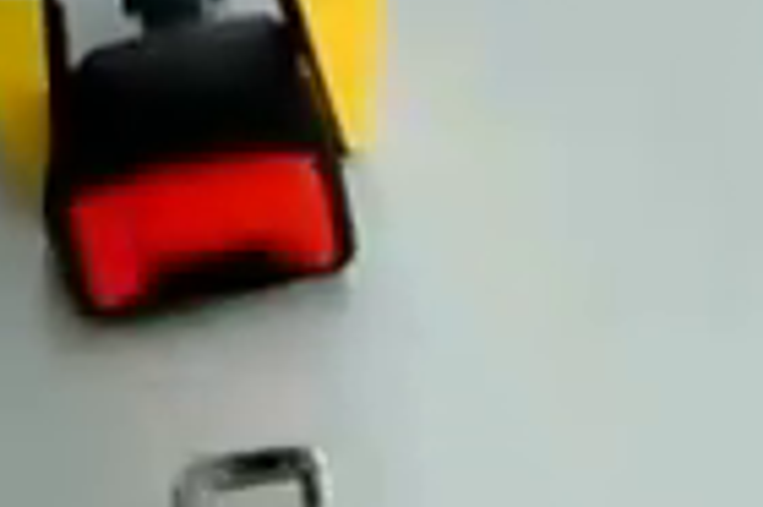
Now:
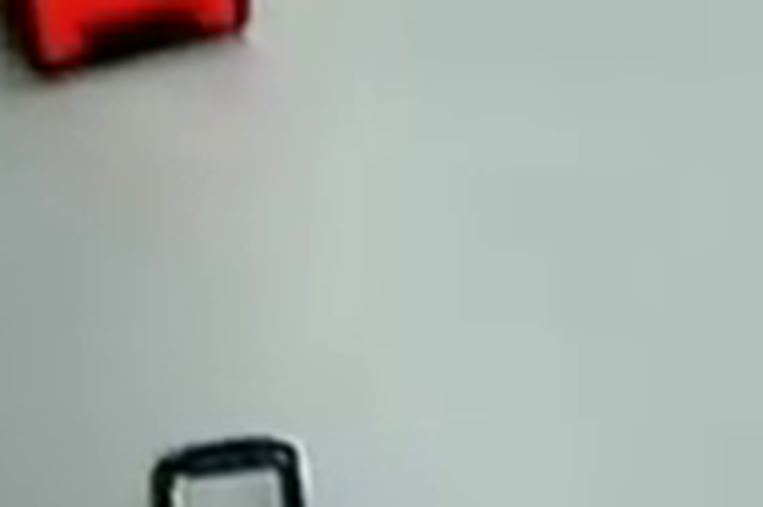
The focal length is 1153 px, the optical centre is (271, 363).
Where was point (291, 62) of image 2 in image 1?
[405, 321]
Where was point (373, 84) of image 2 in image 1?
[507, 357]
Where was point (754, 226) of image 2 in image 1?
out of view
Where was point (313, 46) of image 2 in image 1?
[432, 296]
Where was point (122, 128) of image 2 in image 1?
[194, 412]
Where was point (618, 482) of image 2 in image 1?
out of view
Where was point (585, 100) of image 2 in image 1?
out of view
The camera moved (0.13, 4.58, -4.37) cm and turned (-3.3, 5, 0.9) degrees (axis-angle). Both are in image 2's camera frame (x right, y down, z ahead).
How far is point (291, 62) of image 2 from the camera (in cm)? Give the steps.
Match in image 1: (405, 321)
Lens distortion: small
With the camera's turn undone = (405, 321) rotated by (3.3, -5, -0.9) degrees = (303, 253)
Parallax in y = 253 - 62 = 191 px
Pixels from centre = 253 - 363 = -110 px
Depth = (focal length * move down - pixels from centre * move ahead) / parallax = (1153 * 4.58 - (-110) * (-4.37)) / 191 = (5280.74 - 480.7) / 191 = 4800.04 / 191 = 25.1 cm
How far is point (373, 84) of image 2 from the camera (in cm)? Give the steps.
Match in image 1: (507, 357)
Lens distortion: small
With the camera's turn undone = (507, 357) rotated by (3.3, -5, -0.9) degrees = (403, 288)
Parallax in y = 288 - 84 = 204 px
Pixels from centre = 288 - 363 = -75 px
Depth = (focal length * move down - pixels from centre * move ahead) / parallax = (1153 * 4.58 - (-75) * (-4.37)) / 204 = (5280.74 - 327.75) / 204 = 4952.99 / 204 = 24.3 cm
